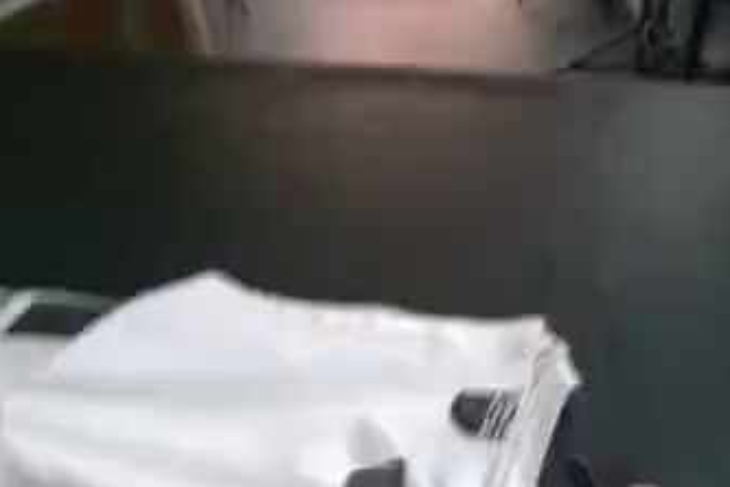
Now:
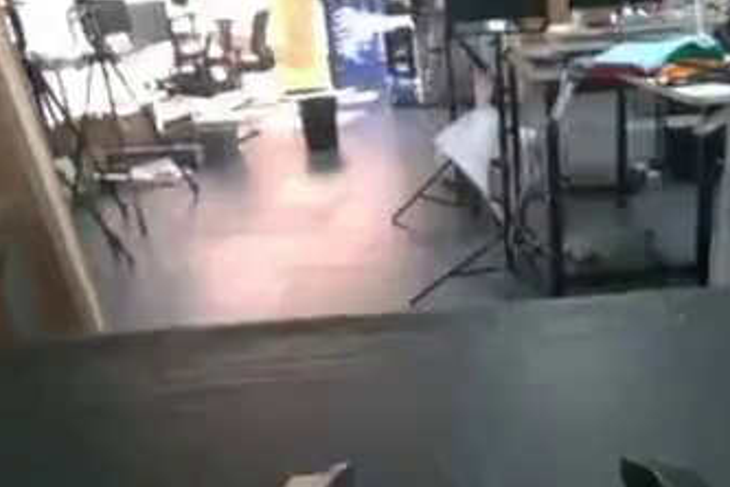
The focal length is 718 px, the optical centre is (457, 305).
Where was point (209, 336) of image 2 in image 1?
[321, 75]
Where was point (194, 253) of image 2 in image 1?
[309, 9]
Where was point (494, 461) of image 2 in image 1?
[605, 248]
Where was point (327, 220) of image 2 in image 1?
out of view
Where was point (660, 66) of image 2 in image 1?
out of view
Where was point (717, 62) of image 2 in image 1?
out of view
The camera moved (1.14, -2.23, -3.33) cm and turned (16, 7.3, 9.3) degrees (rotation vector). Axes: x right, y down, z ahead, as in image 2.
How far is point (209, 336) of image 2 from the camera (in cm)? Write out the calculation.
Match in image 1: (321, 75)
Lens distortion: small
With the camera's turn undone = (321, 75) rotated by (-16, -7.3, -9.3) degrees = (212, 310)
Parallax in y = 310 - 336 = -26 px
Pixels from centre = 310 - 305 = 5 px
Depth = (focal length × move down - pixels from centre × move ahead) / parallax = (718 × (-2.23) - 5 × (-3.33)) / (-26) = (-1601.14 - (-16.65)) / (-26) = -1584.49 / (-26) = 60.9 cm
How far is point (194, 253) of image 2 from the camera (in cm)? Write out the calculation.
Match in image 1: (309, 9)
Lens distortion: small
With the camera's turn undone = (309, 9) rotated by (-16, -7.3, -9.3) degrees = (195, 251)
Parallax in y = 251 - 253 = -2 px, too small to triangulate
Depth ≈ 356.1 cm
